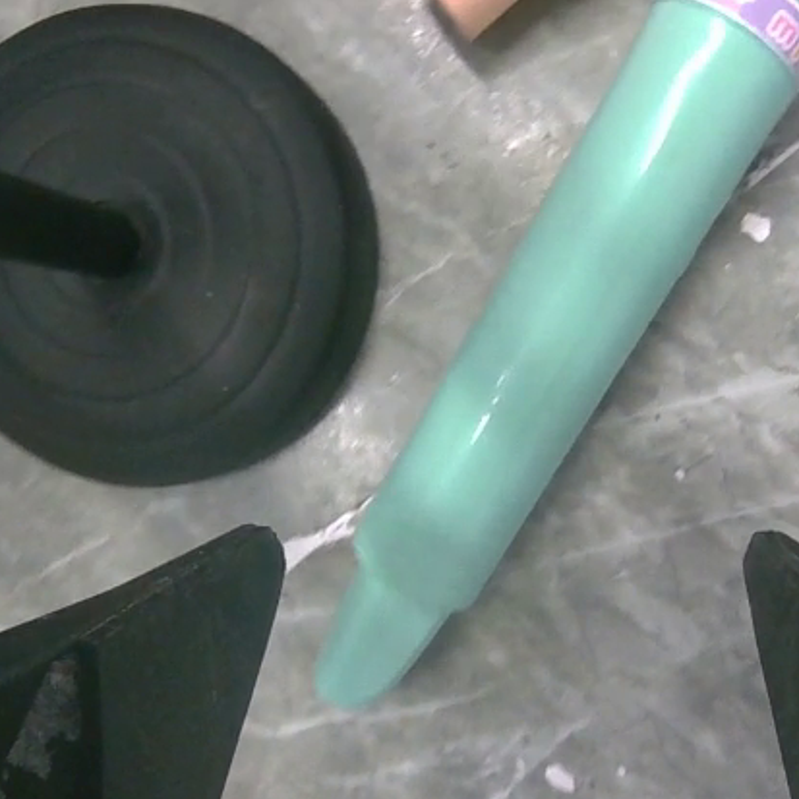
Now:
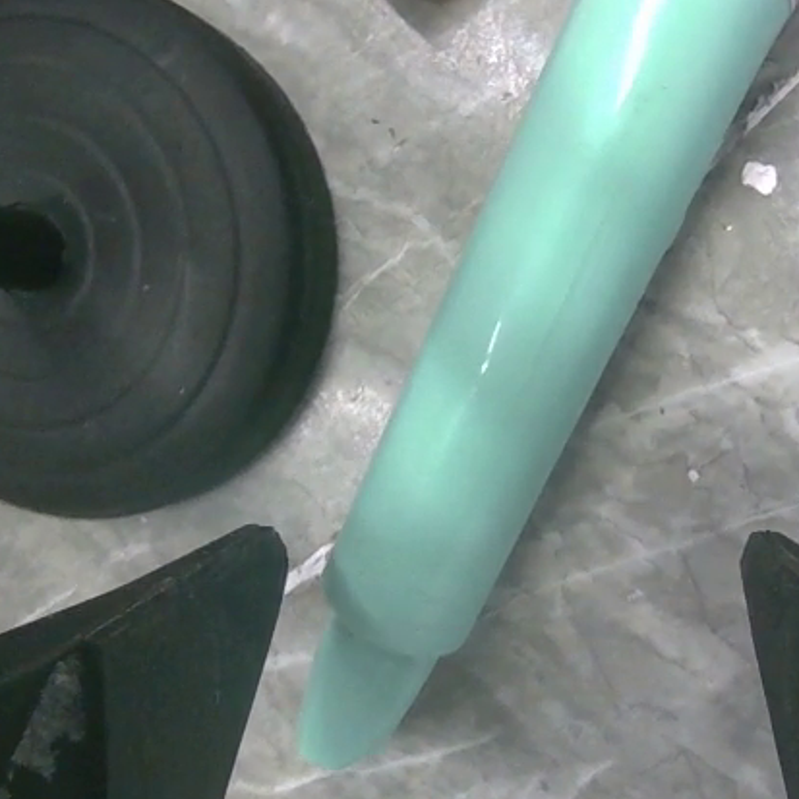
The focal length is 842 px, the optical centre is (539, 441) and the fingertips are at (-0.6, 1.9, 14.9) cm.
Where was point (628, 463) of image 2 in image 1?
[624, 459]
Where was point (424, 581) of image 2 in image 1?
[441, 549]
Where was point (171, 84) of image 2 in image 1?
[262, 125]
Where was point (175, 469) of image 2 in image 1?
[217, 447]
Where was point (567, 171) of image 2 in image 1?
[595, 220]
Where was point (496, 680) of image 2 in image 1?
[491, 642]
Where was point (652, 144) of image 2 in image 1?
[676, 194]
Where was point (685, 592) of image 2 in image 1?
[665, 576]
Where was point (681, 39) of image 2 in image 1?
[707, 113]
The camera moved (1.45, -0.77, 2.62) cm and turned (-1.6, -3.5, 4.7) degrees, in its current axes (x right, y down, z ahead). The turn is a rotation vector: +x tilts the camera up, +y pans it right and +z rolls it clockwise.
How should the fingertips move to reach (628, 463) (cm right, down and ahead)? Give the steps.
Match in image 1: (624, 459)
Lens distortion: small
Corrected for the turn = (624, 459) rotated by (1.6, 3.5, -4.7) degrees = (677, 426)
Shift in x = 677 - 628 = 49 px
Pixels from centre = 677 - 539 = 138 px
Depth = (focal length * move right - pixels from centre * move ahead) / shift = (842 * 1.45 - 138 * 2.62) / 49 = (1220.9 - 361.56) / 49 = 859.34 / 49 = 17.5 cm
Right of the camera = (x - centre x) * depth / focal length = (628 - 539) * 17.5 / 842 = 1.8 cm
Down from the camera = (y - centre y) * depth / focal length = (463 - 441) * 17.5 / 842 = 0.5 cm
Offset = (right, down, depth) - fingertips = (1.8, 0.5, 17.5) - (-0.6, 1.9, 14.9) = (2.4, -1.4, 2.6) cm
Between the fingers? no
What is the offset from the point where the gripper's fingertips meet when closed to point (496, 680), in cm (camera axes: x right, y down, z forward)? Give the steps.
Match in image 1: (491, 642)
Lens distortion: small
Corrected for the turn = (491, 642) rotated by (1.6, 3.5, -4.7) degrees = (558, 618)
Shift in x = 558 - 496 = 62 px
Pixels from centre = 558 - 539 = 19 px
Depth = (focal length * move right - pixels from centre * move ahead) / shift = (842 * 1.45 - 19 * 2.62) / 62 = (1220.9 - 49.78) / 62 = 1171.12 / 62 = 18.9 cm
Right of the camera = (x - centre x) * depth / focal length = (496 - 539) * 18.9 / 842 = -1.0 cm
Down from the camera = (y - centre y) * depth / focal length = (680 - 441) * 18.9 / 842 = 5.4 cm
Offset = (right, down, depth) - fingertips = (-1.0, 5.4, 18.9) - (-0.6, 1.9, 14.9) = (-0.4, 3.5, 4.0) cm
Between the fingers? no
